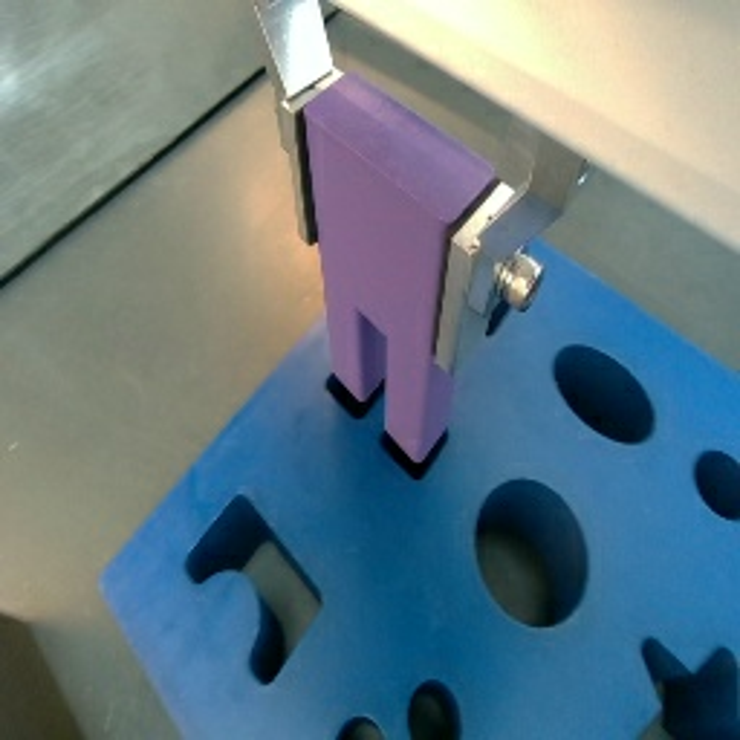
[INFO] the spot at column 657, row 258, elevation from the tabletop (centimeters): 0.0
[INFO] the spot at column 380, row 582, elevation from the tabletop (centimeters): 4.9
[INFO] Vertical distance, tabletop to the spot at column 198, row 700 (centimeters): 4.9
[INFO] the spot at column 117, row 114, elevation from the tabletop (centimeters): 2.7
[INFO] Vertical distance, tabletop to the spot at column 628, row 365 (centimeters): 5.0
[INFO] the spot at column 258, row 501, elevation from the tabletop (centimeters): 4.9
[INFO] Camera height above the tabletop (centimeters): 22.3
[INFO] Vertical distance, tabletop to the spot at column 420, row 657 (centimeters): 4.9
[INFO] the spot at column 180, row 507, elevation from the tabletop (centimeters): 4.9
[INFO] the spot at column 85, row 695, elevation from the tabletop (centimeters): 0.0
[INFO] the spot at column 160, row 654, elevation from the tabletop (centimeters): 4.9
